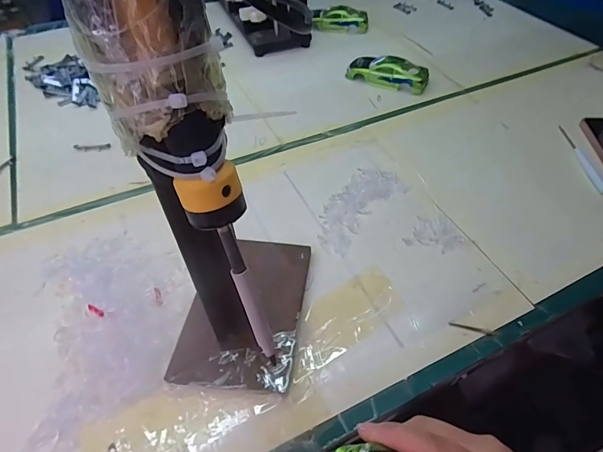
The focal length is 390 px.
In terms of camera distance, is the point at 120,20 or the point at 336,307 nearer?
the point at 120,20

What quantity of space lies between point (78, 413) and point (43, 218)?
0.24m

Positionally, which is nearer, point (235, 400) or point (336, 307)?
point (235, 400)

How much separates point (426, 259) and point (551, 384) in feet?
2.12

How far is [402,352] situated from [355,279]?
0.08 m

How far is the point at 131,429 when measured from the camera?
308 millimetres

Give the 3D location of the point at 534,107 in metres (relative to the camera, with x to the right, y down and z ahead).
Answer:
(0.341, -0.173, 0.558)

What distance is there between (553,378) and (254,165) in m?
0.77

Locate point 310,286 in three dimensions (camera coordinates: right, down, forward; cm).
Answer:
(1.0, 6.0, 38.4)

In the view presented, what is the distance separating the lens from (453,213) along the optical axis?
0.45 metres

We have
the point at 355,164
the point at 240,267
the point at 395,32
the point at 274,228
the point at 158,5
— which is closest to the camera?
the point at 158,5

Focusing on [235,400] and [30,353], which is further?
[30,353]

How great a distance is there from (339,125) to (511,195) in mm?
246

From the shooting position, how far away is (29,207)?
0.47 meters

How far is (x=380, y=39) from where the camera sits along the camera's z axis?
72.5 cm

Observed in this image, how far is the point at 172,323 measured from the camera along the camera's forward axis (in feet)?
1.20

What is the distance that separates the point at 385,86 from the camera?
0.61m

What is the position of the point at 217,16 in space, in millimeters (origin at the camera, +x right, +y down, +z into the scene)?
(-168, -420, 790)

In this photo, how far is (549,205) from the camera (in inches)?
17.93

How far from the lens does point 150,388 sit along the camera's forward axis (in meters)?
0.33

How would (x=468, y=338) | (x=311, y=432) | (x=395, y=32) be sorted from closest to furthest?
(x=311, y=432)
(x=468, y=338)
(x=395, y=32)

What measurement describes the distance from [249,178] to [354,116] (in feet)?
0.63

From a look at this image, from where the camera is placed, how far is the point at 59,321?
36.6 centimetres
